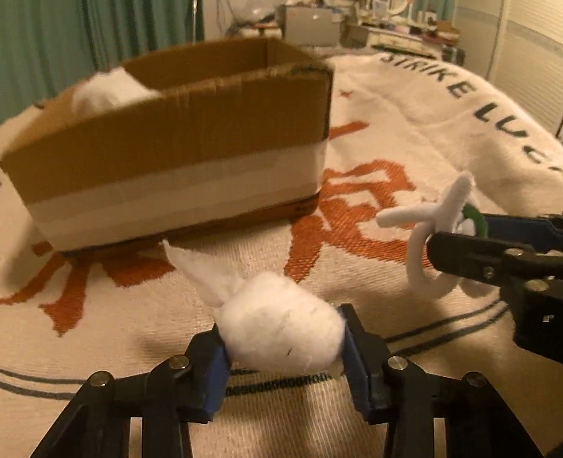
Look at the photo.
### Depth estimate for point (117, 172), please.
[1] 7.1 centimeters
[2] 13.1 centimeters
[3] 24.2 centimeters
2

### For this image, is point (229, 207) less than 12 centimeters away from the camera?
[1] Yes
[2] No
2

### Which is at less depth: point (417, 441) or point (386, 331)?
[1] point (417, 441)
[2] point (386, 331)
1

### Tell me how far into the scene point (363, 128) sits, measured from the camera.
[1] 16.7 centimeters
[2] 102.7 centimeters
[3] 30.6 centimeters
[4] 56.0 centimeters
3

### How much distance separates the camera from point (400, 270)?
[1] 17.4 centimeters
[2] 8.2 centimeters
1

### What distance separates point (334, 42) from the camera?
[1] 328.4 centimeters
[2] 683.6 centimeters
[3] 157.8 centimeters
3

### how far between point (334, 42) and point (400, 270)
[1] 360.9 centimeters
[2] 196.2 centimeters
2

